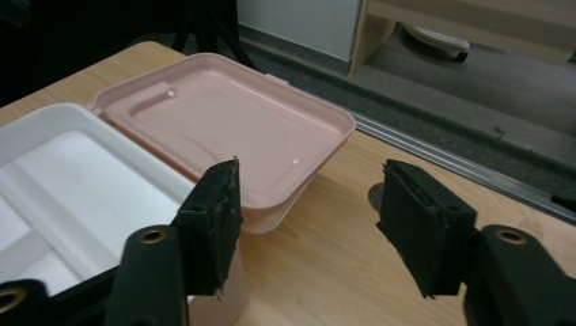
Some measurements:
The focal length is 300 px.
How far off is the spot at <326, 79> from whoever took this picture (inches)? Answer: ~61.0 inches
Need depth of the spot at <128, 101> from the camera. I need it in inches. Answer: ~11.6 inches
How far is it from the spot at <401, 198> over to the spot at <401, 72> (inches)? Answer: ~65.9 inches
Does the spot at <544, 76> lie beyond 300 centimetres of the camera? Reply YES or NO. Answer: NO
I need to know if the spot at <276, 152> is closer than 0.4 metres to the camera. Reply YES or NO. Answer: YES
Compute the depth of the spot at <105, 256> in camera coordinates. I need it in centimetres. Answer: ~18.9 centimetres
